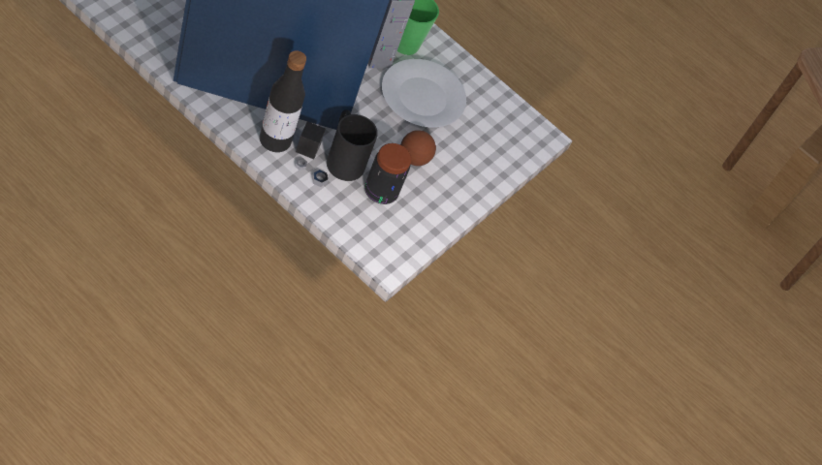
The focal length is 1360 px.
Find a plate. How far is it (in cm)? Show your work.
Position in the image: (424, 93)
Edges: (383, 93), (464, 93)
Size in the image = 464 - 383 = 81 px
True size ≈ 16.4 cm
Distance from the camera = focal length · true size / size in the image = 1360 · 16.4 / 81 = 275.4 cm
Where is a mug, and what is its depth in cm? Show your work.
Position in the image: (351, 146)
Edges: (340, 179), (362, 115)
Size in the image = √((362 - 340)² + (179 - 115)²) = 68 px
True size ≈ 12.4 cm
Distance from the camera = focal length · true size / size in the image = 1360 · 12.4 / 68 = 248.0 cm
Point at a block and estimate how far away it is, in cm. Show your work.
Position in the image: (310, 139)
Edges: (304, 155), (316, 125)
Size in the image = √((316 - 304)² + (155 - 125)²) = 32 px
True size ≈ 6.1 cm
Distance from the camera = focal length · true size / size in the image = 1360 · 6.1 / 32 = 259.2 cm
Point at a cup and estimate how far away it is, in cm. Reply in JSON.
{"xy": [418, 26], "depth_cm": 260.3}
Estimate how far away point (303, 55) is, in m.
2.311
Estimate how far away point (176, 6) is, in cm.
260.9
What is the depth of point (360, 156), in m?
2.419
